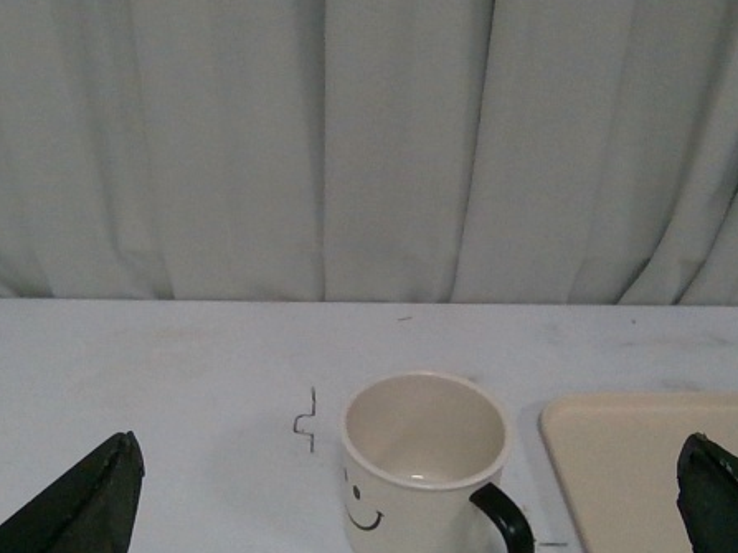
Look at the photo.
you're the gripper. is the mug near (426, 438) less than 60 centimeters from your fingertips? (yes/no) Yes.
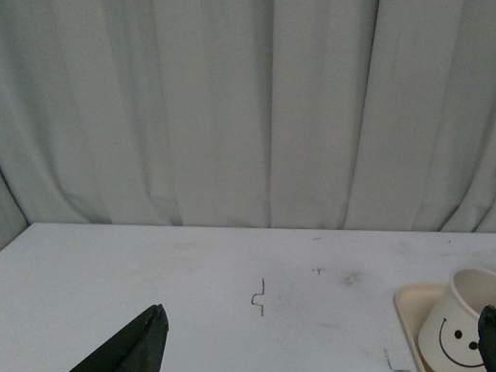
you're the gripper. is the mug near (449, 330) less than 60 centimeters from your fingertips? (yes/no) Yes.
